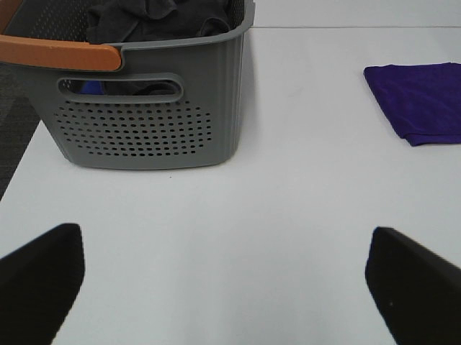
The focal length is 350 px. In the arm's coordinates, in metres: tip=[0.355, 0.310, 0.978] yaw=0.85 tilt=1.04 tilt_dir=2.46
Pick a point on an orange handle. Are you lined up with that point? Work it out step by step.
Orange handle: at (62, 54)
Going straight down, the gripper lands: below the picture
Error right in the picture ≈ -0.146 m
Error up in the picture ≈ 0.210 m
Picture right, in the arm's axes = (cos(yaw), sin(yaw)) = (cos(0.85), sin(0.85)) = (0.660, 0.751)
Picture up, in the arm's axes = (-sin(yaw), cos(yaw)) = (-0.751, 0.660)
Move = error right × picture right + error up × picture up = -0.146 × (0.660, 0.751) + 0.210 × (-0.751, 0.660) = (-0.254, 0.029) m
Target = tip + move = (0.355, 0.310) + (-0.254, 0.029) = (0.101, 0.339) m
Distance to move = √((-0.254)² + 0.029²) = 0.256 m
Lined up (within 0.02 m)? 0.256 ≥ 0.02, so no
